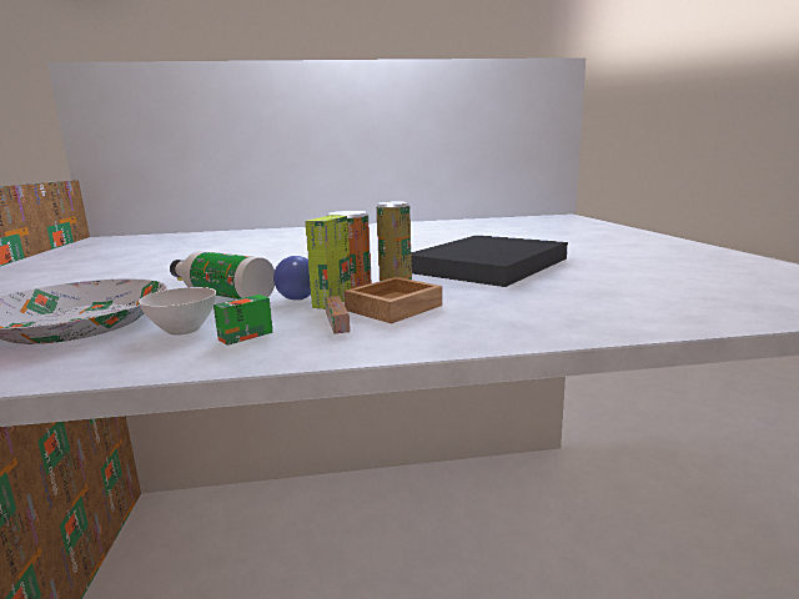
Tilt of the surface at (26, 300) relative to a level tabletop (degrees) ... 41 deg
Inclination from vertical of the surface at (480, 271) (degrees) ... 0 deg
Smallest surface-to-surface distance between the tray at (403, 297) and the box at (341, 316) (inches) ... 0.3 inches
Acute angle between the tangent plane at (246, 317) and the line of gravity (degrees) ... 0 deg
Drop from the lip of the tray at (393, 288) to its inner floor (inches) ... 0.8 inches
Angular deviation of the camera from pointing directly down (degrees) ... 74 deg
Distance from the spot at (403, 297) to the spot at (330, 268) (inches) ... 4.7 inches
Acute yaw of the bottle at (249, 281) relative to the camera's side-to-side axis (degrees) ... 32 deg
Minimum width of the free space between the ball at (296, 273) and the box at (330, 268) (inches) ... 0.5 inches
